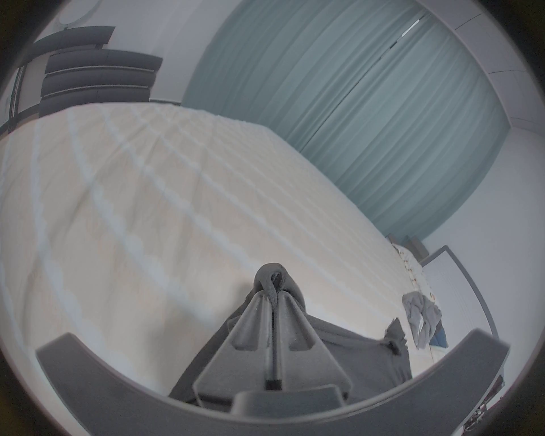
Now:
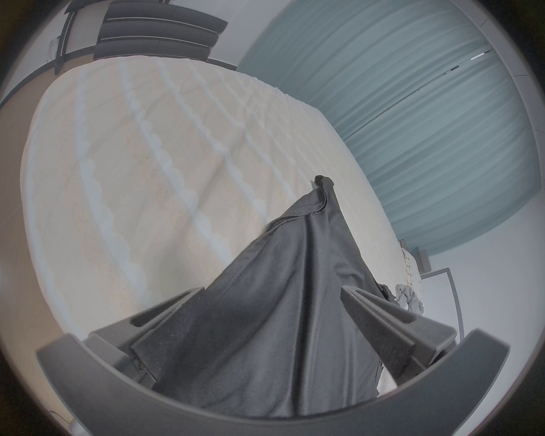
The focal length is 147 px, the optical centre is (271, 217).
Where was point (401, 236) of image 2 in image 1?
[388, 230]
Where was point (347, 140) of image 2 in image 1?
[305, 149]
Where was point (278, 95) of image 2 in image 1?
[202, 114]
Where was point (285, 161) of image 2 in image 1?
[163, 209]
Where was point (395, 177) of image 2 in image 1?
[365, 173]
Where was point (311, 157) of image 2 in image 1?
[237, 182]
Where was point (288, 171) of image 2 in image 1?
[166, 226]
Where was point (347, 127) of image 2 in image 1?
[302, 135]
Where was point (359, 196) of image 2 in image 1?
[330, 210]
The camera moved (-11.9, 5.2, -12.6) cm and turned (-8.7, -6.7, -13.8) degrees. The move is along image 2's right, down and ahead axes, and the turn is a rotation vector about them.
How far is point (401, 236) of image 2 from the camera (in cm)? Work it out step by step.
In image 1: (388, 230)
Lens distortion: too large to triangulate
Depth ≈ 134.9 cm
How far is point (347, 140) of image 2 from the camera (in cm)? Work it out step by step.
In image 1: (305, 149)
Lens distortion: too large to triangulate
Depth ≈ 119.9 cm
